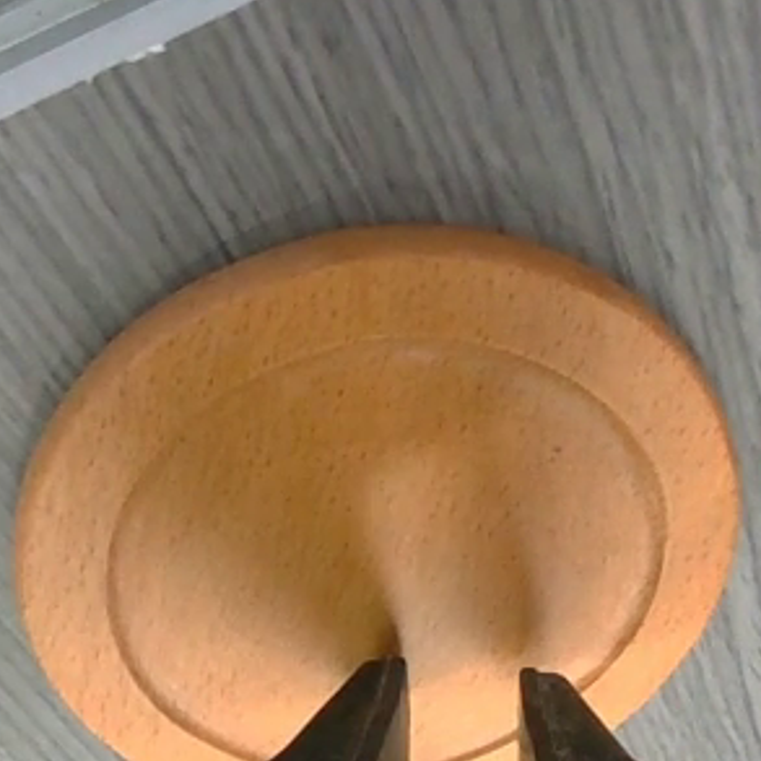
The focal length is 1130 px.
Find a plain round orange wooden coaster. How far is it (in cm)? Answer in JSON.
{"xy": [383, 453], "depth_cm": 12.8}
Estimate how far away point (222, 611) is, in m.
0.14
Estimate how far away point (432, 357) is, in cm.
12.2
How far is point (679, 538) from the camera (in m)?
0.14
